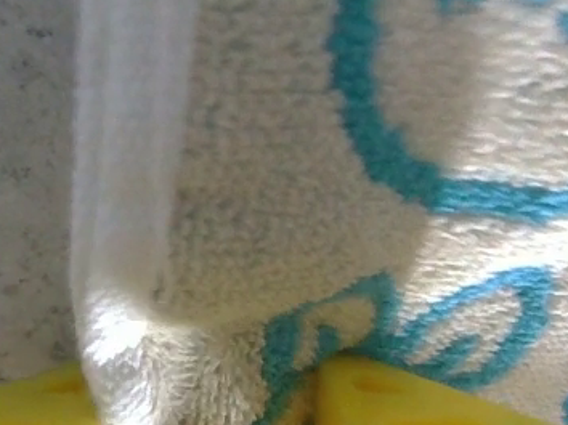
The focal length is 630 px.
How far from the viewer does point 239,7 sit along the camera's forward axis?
66mm

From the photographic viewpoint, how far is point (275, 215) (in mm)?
80

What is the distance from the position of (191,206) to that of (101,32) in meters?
0.024

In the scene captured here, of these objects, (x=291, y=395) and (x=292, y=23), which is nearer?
(x=292, y=23)

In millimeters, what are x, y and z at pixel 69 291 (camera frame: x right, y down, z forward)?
(-29, 11, 83)

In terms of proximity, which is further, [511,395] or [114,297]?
[511,395]

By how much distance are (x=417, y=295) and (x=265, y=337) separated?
0.022 m

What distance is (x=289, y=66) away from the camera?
0.070 metres

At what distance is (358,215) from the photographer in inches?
3.26

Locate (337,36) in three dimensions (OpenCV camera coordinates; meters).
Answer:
(0.006, -0.020, 0.070)

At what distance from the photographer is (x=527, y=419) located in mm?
75

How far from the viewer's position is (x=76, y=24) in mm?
66

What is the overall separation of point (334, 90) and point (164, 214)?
2.5 centimetres

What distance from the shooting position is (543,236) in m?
0.090

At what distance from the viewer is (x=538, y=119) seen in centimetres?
8.0

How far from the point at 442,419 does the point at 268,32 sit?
0.048 meters

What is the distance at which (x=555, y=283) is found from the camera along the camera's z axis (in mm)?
96

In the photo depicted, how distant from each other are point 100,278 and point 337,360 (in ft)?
0.112

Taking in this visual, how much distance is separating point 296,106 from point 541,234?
1.57 inches

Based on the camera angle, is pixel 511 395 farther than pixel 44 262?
Yes

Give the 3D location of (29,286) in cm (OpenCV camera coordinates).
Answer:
(-3.4, 1.0, 8.1)
